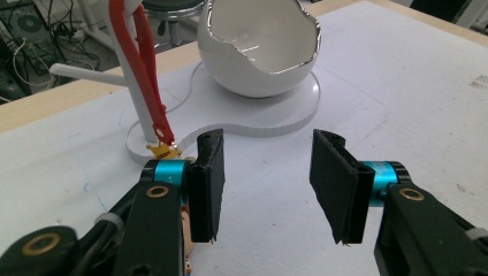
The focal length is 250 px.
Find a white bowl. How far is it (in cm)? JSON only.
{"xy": [259, 33], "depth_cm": 32.3}
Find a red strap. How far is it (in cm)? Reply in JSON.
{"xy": [140, 59], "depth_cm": 15.7}
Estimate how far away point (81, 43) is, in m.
1.590
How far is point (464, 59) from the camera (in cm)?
43.1
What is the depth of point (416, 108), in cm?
33.1
